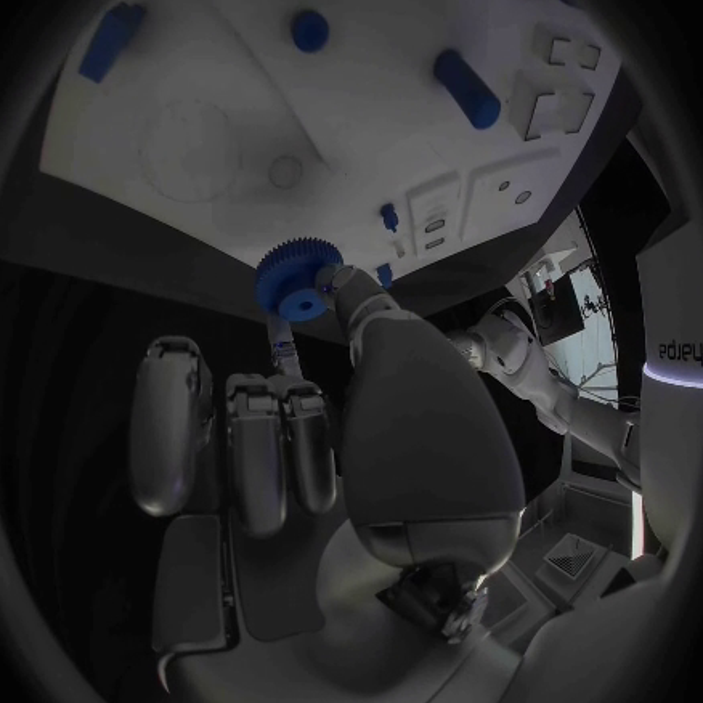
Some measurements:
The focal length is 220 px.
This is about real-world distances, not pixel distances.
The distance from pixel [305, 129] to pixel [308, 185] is 48 millimeters.
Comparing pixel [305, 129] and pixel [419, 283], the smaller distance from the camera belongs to pixel [305, 129].
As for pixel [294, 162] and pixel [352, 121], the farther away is pixel [294, 162].
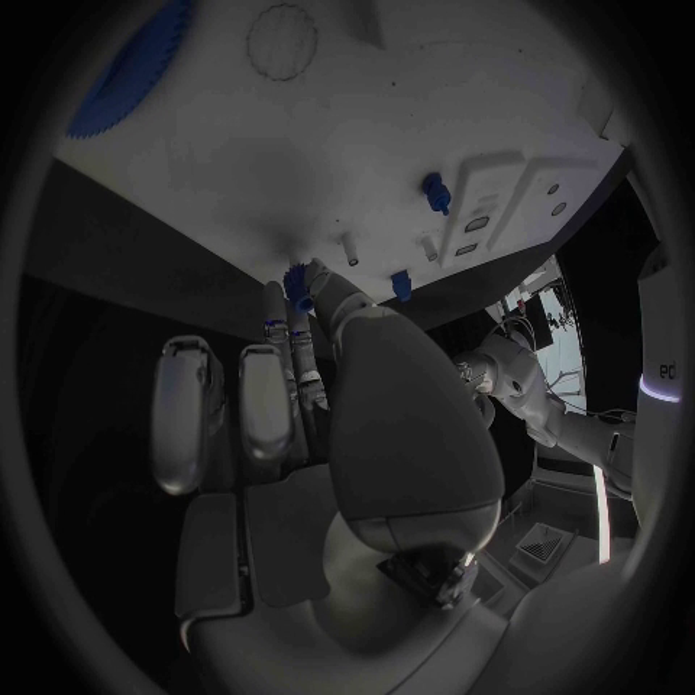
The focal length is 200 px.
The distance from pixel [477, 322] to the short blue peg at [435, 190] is 1433 millimeters.
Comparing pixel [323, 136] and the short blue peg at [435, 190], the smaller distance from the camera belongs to pixel [323, 136].
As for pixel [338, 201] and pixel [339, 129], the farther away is pixel [338, 201].
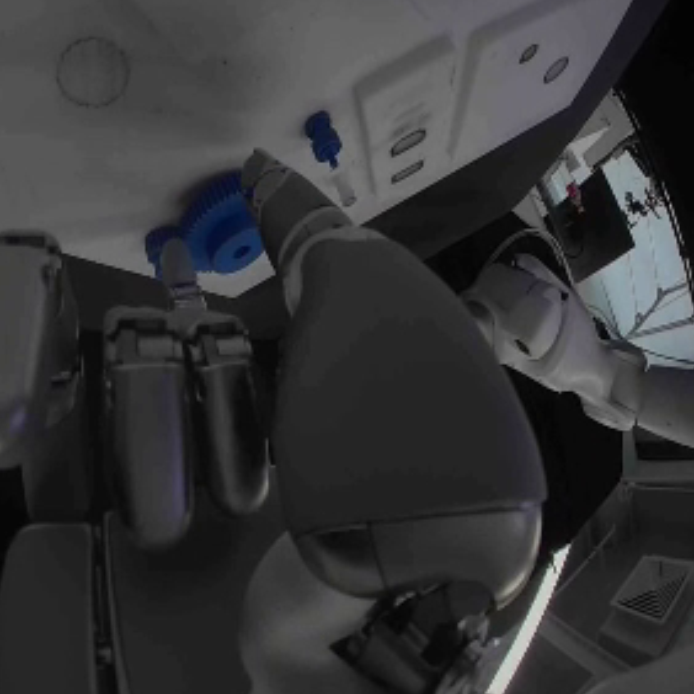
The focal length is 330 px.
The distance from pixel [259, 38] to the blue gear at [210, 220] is 81 millimeters.
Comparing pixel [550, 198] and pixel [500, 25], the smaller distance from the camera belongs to pixel [500, 25].
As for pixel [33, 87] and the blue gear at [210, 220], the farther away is the blue gear at [210, 220].
